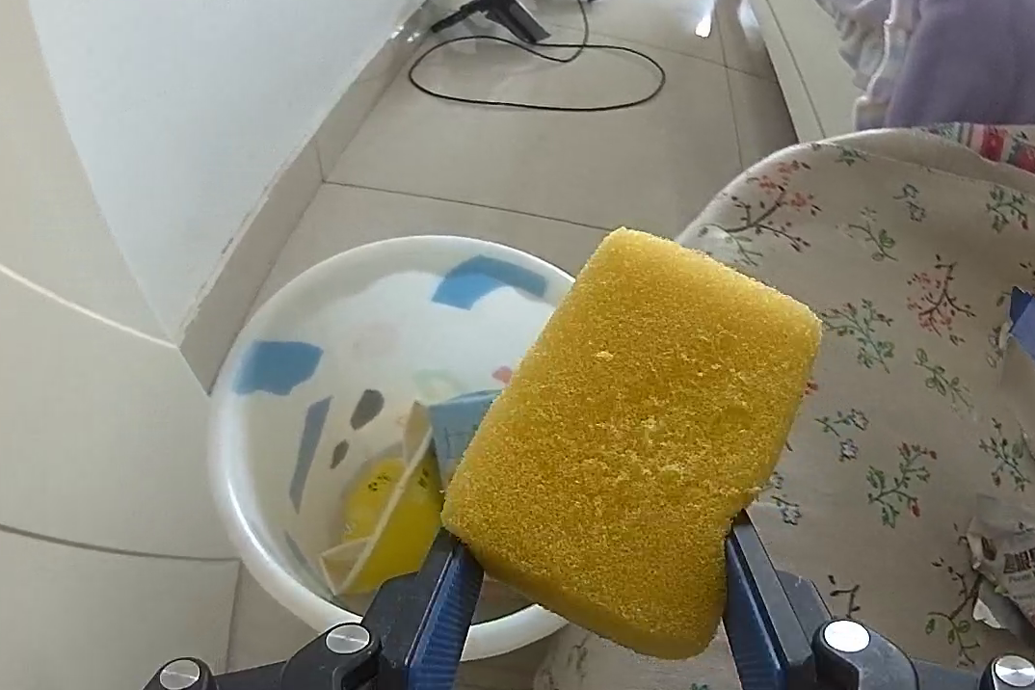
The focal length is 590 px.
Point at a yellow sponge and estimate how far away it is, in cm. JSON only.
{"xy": [633, 437], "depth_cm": 10.8}
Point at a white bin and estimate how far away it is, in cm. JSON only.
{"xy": [262, 544], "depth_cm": 18.0}
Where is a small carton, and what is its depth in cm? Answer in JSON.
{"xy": [450, 428], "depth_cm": 31.8}
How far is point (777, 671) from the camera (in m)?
0.071
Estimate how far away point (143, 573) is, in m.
0.266
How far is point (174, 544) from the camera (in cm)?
31.2
